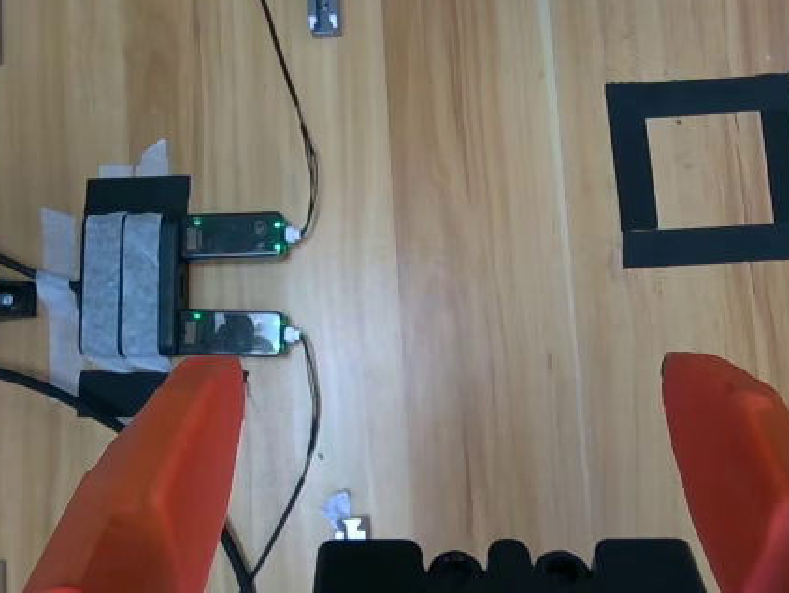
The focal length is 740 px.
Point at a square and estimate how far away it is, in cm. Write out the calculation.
Location: (769, 94)
Edge pixels: (704, 80), (716, 263)
Size in pixels = sqrt((716 - 704)**2 + (263 - 80)**2) = 183 px
Physical size ~ 10.1 cm
Depth = focal length * physical size / size in pixels = 740 * 10.1 / 183 = 40.8 cm
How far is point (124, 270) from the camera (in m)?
0.370
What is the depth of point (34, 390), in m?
0.382
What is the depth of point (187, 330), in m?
0.376
